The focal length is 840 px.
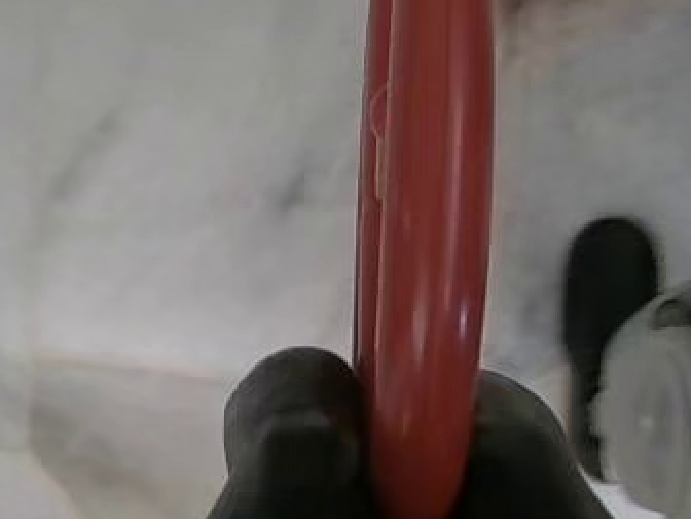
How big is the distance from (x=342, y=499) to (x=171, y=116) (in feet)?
2.052

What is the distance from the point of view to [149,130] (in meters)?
0.666

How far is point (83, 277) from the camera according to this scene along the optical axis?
0.685 metres

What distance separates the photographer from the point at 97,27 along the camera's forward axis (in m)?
0.660

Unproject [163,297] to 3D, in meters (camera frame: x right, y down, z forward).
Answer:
(-0.148, 0.032, 0.681)

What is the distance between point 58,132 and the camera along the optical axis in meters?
0.673

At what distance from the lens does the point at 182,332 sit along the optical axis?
68.2 cm

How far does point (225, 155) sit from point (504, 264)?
232 mm

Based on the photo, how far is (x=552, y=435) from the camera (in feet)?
0.242

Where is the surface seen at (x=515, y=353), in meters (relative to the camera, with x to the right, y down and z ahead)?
(0.131, 0.074, 0.655)

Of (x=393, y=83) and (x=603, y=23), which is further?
(x=603, y=23)

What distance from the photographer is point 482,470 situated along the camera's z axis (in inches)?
2.71

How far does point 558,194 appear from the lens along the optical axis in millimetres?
639

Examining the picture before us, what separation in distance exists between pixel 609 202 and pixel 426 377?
604 mm

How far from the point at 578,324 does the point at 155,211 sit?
34.0 cm

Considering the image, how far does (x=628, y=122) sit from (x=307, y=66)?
0.788 feet

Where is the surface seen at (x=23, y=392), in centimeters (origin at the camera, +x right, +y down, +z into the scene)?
(-27.4, 11.4, 70.1)

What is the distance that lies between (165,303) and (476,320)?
2.084ft

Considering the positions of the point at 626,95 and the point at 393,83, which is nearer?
the point at 393,83

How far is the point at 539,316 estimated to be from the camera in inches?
25.58
